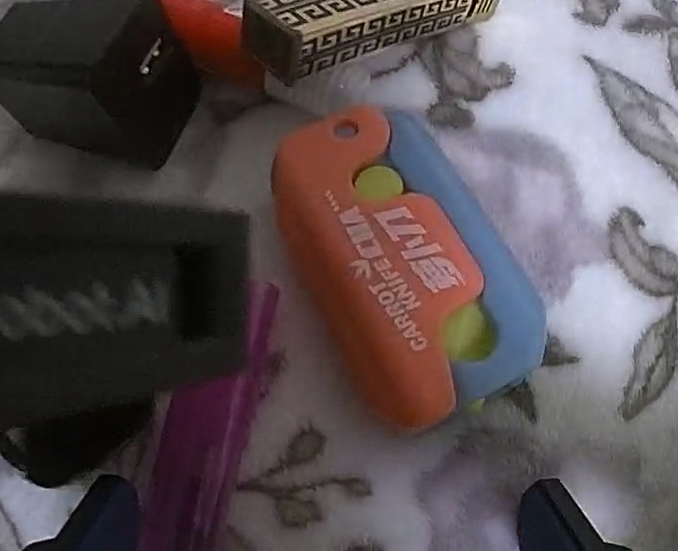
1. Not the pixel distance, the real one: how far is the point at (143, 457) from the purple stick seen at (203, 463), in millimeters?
18 millimeters.
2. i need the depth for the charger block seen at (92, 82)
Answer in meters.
0.120 meters.
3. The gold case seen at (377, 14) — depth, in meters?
0.133 meters.
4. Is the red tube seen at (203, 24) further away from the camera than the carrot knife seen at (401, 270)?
Yes.
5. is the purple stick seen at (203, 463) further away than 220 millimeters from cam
No.
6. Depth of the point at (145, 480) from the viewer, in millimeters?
123 millimeters.
